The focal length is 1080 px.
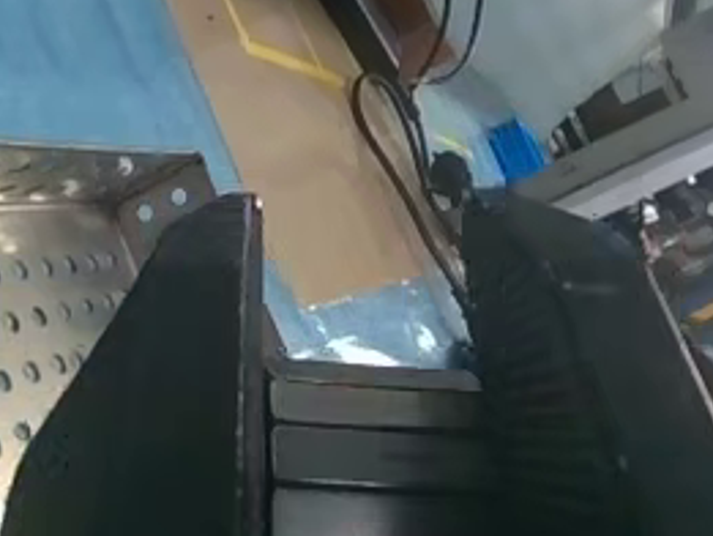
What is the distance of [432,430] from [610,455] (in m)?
0.025

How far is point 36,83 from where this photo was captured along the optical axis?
0.364 metres

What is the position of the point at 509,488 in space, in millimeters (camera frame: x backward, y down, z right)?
(-87, 17, 11)

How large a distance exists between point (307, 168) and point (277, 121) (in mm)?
34

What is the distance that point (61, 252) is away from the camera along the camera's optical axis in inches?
12.91

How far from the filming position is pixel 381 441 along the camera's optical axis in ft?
0.293

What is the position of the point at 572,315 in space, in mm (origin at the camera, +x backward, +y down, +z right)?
(-79, 3, 15)

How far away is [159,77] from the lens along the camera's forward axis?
1.569 feet

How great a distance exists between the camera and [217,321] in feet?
0.260

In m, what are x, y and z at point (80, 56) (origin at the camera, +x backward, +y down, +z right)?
(-0.407, -0.083, -0.108)

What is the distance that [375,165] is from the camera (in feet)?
2.657

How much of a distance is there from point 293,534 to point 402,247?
0.698 meters

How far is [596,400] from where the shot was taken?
0.235ft

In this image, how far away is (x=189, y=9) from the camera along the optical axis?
55.9 centimetres

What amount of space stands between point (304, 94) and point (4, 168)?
1.460ft

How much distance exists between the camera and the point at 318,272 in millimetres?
571

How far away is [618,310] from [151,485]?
36 millimetres

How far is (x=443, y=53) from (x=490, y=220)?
3.125 feet
